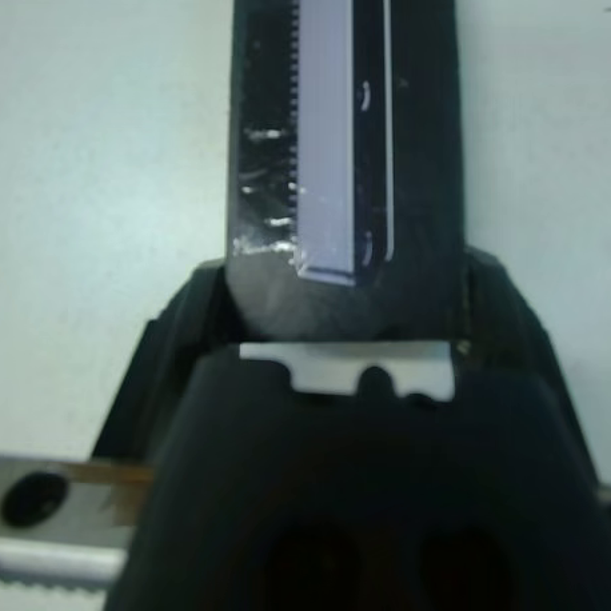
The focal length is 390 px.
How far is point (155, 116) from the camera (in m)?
0.129
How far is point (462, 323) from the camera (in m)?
0.092
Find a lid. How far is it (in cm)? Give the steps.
Pixel: (340, 131)
Edges: (231, 156), (460, 156)
Apparent span = 460 - 231 = 229 px
Physical span ~ 5.8 cm
Distance = focal length * physical span / apparent span = 390 * 5.8 / 229 = 9.9 cm
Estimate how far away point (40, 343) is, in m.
0.127
